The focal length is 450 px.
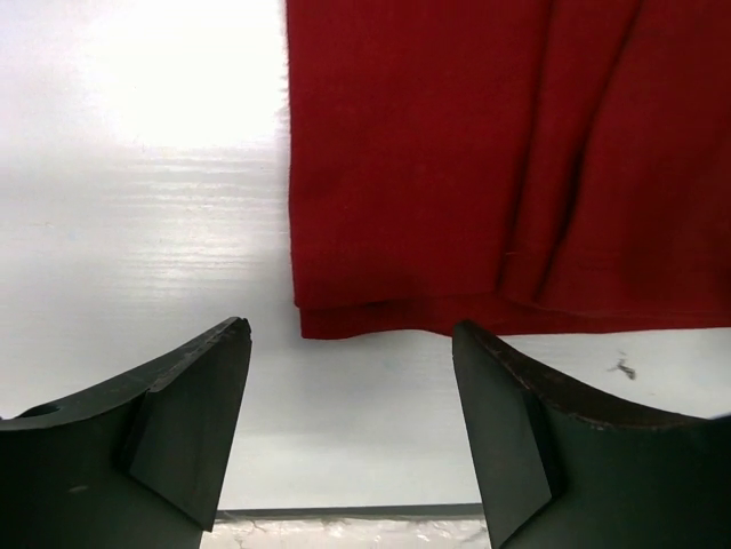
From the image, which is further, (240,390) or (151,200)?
(151,200)

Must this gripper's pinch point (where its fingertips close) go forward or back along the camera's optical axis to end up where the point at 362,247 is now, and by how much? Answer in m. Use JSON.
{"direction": "forward", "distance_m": 0.020}

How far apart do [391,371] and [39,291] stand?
5.68 inches

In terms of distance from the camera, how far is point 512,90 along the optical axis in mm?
155

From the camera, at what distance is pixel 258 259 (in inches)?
6.86

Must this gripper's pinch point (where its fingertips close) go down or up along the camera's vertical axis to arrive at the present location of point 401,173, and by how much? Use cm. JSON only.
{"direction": "up", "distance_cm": 5.5}

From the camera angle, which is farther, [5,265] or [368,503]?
[368,503]

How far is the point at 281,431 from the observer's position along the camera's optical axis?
198mm

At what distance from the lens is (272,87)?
0.156 meters

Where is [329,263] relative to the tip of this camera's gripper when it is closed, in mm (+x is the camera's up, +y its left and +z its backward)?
(23, 9, -22)

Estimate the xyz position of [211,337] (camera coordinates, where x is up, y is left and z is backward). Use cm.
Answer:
(-1.6, 4.4, -12.5)

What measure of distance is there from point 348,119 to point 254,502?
17.6 centimetres

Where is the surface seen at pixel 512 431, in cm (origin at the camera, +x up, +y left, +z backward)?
(-3.1, -3.0, -9.3)

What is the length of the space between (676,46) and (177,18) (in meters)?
0.167

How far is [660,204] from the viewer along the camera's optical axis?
16.4 cm

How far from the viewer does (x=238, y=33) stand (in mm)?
150

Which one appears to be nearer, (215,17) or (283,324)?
(215,17)

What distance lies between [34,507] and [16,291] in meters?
0.149

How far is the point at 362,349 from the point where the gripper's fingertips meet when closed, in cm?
4.1

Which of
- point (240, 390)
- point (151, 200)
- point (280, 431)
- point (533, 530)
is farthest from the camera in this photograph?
point (280, 431)

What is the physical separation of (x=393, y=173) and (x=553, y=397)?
0.342ft

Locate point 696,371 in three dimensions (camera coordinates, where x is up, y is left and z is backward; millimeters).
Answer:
(-41, -148, -200)

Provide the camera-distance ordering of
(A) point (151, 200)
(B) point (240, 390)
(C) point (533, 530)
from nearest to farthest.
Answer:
(C) point (533, 530), (B) point (240, 390), (A) point (151, 200)

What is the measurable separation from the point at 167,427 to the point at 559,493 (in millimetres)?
75

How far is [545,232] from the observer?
0.524 ft

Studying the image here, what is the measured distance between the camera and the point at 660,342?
0.638ft

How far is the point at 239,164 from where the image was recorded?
0.536 ft
